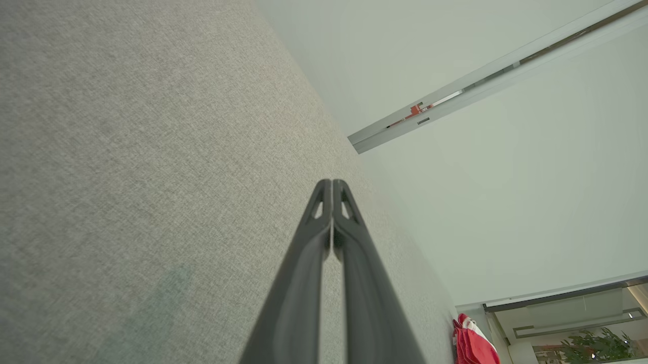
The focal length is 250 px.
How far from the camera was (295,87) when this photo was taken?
0.35 m

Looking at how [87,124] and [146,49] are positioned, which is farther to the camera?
[146,49]

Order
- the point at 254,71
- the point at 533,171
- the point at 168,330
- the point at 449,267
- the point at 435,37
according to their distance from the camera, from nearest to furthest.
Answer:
1. the point at 168,330
2. the point at 254,71
3. the point at 435,37
4. the point at 533,171
5. the point at 449,267

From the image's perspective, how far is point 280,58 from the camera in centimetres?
35.1

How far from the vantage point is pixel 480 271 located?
1024 millimetres

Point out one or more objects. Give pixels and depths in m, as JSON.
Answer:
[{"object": "garment", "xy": [474, 343], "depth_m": 0.472}]

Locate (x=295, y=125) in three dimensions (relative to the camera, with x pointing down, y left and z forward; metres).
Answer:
(-0.060, 0.035, 0.304)

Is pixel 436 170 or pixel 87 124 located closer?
pixel 87 124

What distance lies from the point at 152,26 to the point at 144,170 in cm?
12.7

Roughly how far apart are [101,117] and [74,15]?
2.88 inches

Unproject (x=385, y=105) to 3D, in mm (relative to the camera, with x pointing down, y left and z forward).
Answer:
(-200, -180, 721)

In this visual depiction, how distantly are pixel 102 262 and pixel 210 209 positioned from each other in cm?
6.6

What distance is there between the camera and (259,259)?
190 millimetres

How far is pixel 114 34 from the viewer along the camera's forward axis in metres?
0.16

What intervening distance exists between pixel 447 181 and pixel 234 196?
0.79m

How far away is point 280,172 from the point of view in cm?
24.4

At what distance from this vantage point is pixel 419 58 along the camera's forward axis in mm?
635

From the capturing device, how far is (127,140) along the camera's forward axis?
0.480ft
